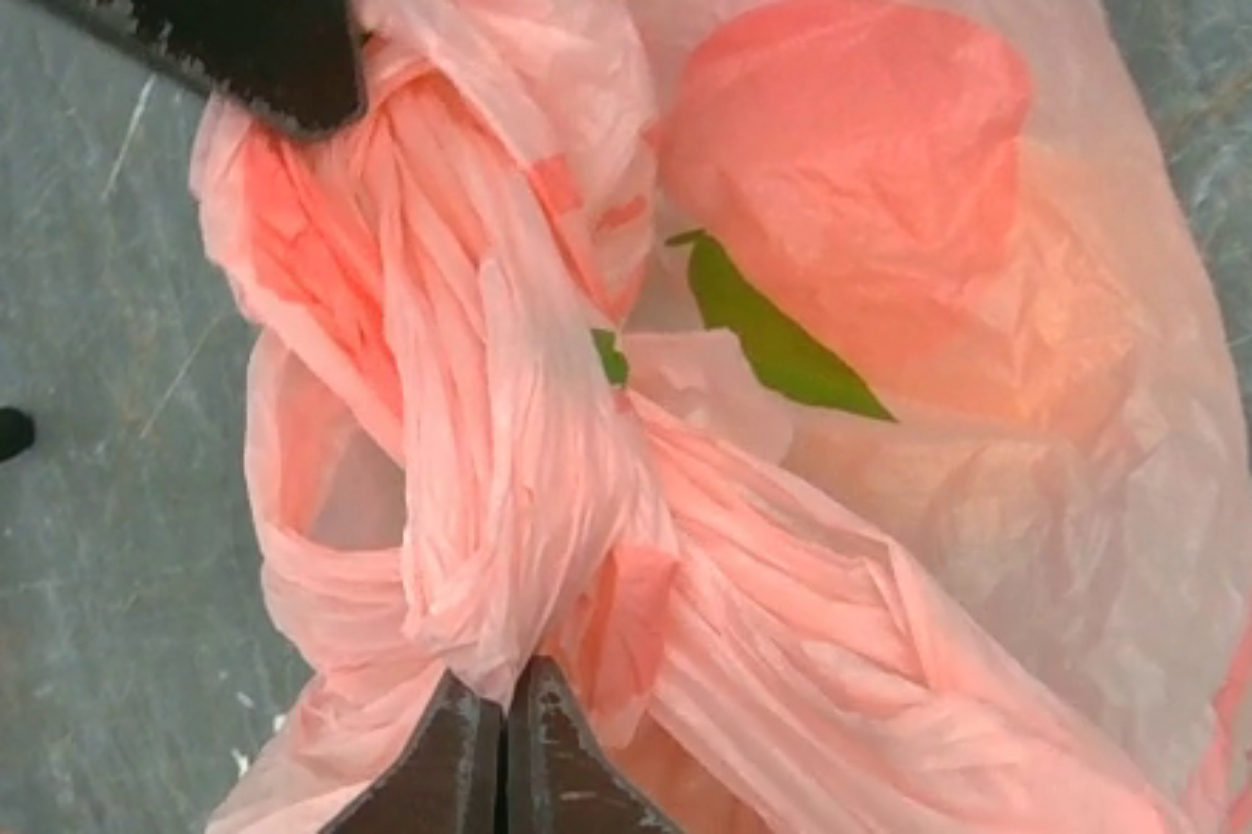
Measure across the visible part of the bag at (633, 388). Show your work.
Actual size ≈ 16.0 cm
Edges: (248, 388), (1233, 388)
Apparent size = 1233 - 248 = 985 px
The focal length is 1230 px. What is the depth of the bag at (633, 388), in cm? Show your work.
Distance from the camera = focal length × actual size / apparent size = 1230 × 16.0 / 985 = 20.0 cm
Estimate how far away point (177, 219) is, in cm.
42.0
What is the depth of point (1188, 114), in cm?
24.1
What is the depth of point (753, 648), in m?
0.150
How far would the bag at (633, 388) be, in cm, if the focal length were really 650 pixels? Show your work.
Distance from the camera = focal length × actual size / apparent size = 650 × 16.0 / 985 = 10.6 cm
